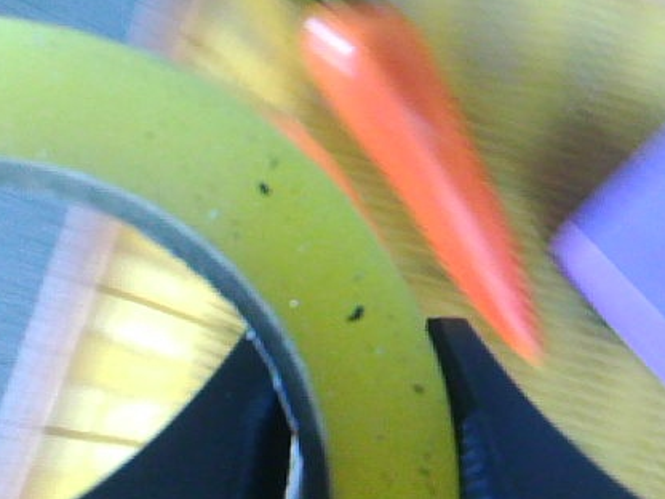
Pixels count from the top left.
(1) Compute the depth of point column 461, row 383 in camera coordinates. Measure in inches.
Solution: 3.6 inches
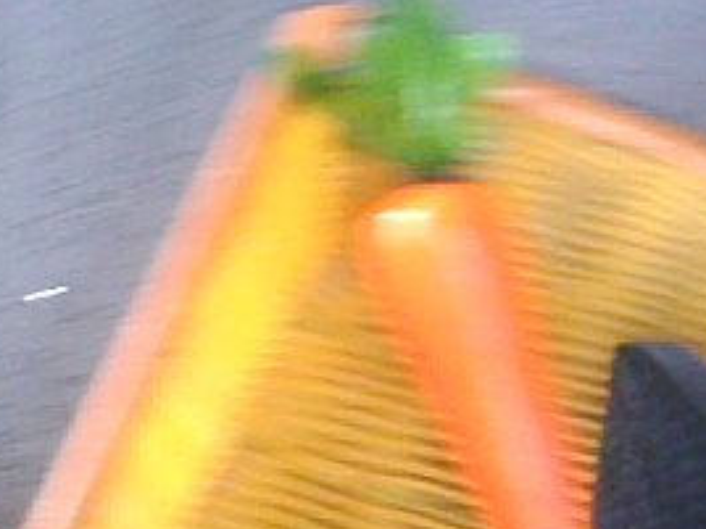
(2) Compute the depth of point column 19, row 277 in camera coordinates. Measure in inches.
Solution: 16.1 inches
